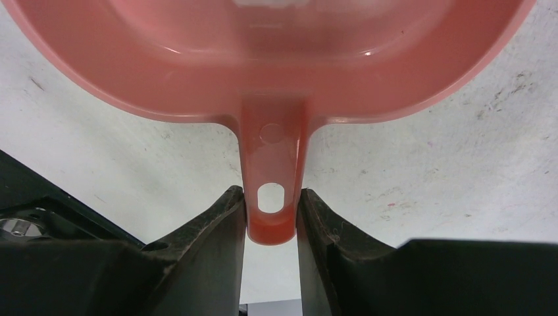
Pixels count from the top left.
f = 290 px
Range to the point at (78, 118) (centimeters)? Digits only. 14
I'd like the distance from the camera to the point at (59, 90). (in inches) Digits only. 5
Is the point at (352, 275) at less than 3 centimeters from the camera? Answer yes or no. No.
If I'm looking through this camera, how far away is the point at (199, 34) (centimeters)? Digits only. 11
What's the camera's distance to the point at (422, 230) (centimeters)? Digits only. 25
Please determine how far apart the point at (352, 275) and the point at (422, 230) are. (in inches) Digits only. 10
